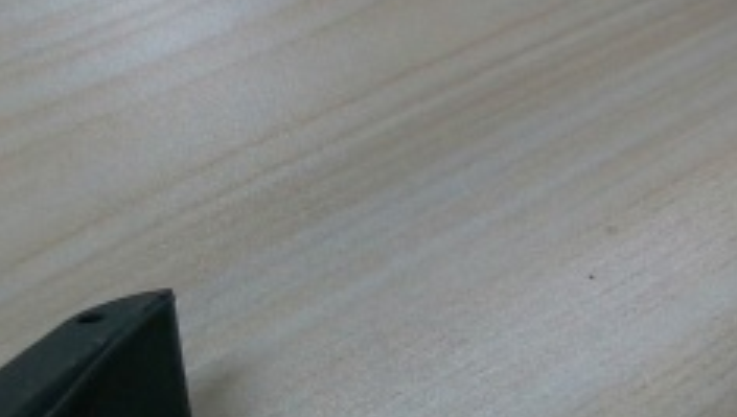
The depth of the spot at [114, 252] is 0.14 m.
As the crow flies, the spot at [48, 396] to the spot at [704, 337] is 0.10 m.
Looking at the spot at [556, 211] and the spot at [48, 396], what sits nearer the lens is the spot at [48, 396].
The distance between the lens and the spot at [456, 337] is 0.12 m.
The estimated depth of the spot at [704, 337] from the camera is 0.12 m.
